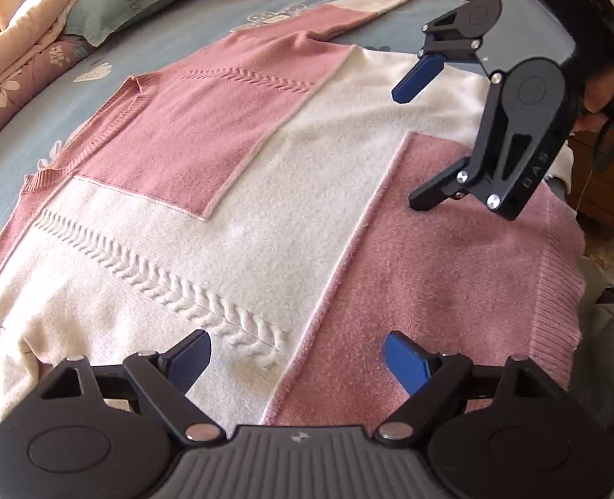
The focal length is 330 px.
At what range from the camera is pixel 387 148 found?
0.778ft

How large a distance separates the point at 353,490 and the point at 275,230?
0.556 ft

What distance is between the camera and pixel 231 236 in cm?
20.4

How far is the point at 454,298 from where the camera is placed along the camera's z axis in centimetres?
16.8

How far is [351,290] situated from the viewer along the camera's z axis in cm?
17.5

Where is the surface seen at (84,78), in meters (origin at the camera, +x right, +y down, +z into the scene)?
(-0.444, -0.348, 0.483)

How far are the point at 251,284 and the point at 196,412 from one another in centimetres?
11.5

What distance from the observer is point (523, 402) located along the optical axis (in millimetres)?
61

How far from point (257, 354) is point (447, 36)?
0.25m

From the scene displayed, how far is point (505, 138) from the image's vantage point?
136mm

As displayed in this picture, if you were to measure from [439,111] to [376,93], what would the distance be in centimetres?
6.2

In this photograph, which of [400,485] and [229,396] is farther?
[229,396]

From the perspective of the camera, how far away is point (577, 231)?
0.604 ft

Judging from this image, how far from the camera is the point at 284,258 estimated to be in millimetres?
190

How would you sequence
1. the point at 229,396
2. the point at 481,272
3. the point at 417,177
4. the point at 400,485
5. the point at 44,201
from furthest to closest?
1. the point at 44,201
2. the point at 417,177
3. the point at 481,272
4. the point at 229,396
5. the point at 400,485

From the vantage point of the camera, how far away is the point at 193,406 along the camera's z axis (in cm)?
6.9

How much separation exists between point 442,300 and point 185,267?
152mm

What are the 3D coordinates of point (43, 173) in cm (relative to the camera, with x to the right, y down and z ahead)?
(-29.4, -8.8, 27.5)

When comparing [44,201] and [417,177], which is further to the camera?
[44,201]

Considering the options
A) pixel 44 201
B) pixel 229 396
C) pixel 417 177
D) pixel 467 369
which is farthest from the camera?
pixel 44 201

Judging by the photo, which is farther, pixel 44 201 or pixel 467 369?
pixel 44 201

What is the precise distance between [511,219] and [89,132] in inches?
17.05

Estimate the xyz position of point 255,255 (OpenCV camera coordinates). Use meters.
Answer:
(-0.030, 0.004, 0.192)
